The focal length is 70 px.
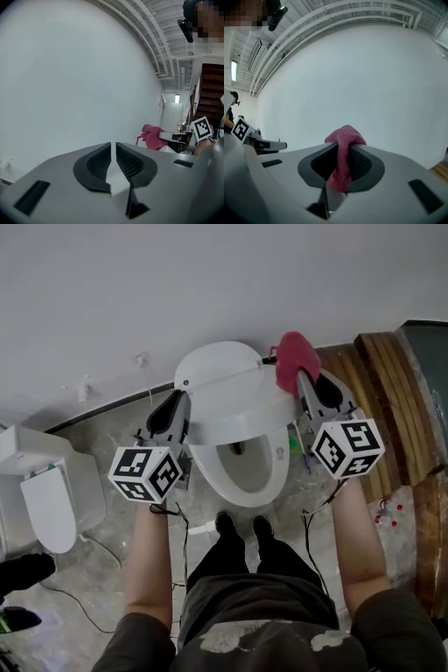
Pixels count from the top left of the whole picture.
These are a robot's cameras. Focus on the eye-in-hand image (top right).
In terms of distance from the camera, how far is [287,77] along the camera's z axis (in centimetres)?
99.3

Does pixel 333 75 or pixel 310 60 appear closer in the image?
pixel 333 75

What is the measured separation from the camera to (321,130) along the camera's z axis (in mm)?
650

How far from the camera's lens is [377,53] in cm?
48.0

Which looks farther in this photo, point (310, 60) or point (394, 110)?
point (310, 60)

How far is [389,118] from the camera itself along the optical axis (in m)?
0.43

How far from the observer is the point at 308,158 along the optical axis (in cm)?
5.6

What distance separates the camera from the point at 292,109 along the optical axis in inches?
32.90

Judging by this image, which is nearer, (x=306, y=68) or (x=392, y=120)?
(x=392, y=120)

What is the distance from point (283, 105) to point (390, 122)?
1416 millimetres

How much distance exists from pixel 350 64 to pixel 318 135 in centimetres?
81.6

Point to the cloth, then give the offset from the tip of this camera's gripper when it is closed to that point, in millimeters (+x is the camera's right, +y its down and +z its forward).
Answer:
(343, 148), offset (7, 4, -16)

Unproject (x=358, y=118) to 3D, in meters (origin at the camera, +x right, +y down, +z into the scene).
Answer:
(0.186, 0.057, 0.523)

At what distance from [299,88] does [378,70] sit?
96.5 centimetres

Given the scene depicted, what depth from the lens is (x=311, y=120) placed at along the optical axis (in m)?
0.71

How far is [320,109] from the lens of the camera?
2.196 feet

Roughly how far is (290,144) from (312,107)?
2.307 feet

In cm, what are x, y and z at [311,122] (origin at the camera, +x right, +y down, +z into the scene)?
(-26.6, 11.2, 70.4)
